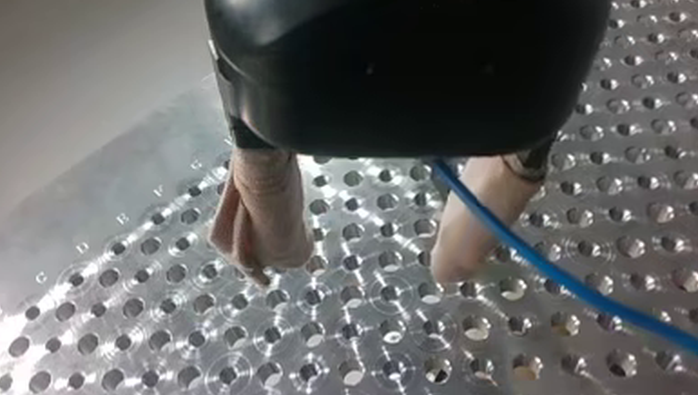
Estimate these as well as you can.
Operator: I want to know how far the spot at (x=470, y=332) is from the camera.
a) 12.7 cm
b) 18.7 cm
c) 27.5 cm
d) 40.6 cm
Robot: b
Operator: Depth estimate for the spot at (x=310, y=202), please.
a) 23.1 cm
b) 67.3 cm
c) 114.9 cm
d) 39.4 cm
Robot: a
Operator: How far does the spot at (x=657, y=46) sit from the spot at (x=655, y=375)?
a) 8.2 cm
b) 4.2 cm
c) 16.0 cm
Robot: c
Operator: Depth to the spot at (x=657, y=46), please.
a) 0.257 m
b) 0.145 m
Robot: a
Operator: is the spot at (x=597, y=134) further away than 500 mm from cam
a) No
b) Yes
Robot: a
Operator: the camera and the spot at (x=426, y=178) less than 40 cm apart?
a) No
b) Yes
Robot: b
